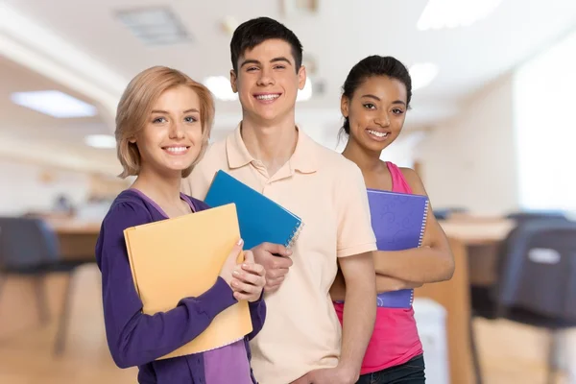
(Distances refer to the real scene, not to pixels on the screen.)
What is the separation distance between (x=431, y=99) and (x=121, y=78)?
2.40 m

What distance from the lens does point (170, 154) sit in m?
0.59

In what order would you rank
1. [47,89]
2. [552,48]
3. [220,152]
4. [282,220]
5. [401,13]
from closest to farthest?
[282,220]
[220,152]
[401,13]
[552,48]
[47,89]

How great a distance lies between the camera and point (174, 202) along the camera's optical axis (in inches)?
24.7

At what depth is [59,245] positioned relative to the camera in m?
2.76

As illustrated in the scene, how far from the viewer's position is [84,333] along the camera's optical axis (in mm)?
2773

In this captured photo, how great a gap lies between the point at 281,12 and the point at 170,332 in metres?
1.74

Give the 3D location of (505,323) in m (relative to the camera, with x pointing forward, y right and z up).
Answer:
(1.82, 1.03, -0.62)

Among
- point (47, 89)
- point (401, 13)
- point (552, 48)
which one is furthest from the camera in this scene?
point (47, 89)

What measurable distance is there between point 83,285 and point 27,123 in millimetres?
3128

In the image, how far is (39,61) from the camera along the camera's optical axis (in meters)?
3.07

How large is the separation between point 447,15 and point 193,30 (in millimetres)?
1628

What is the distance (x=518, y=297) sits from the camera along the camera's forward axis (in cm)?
174

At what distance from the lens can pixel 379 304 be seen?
31.0 inches

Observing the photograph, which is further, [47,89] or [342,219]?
[47,89]

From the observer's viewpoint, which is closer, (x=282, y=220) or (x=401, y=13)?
(x=282, y=220)

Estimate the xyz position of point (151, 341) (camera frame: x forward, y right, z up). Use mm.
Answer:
(484, -173, -189)

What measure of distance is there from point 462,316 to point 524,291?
1.14ft

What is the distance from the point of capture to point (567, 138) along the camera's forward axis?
225 cm

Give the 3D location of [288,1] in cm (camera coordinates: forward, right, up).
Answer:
(167, 0, 83)

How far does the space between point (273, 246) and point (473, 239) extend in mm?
1076

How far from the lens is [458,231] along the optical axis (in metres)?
1.58

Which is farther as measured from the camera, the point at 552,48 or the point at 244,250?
the point at 552,48
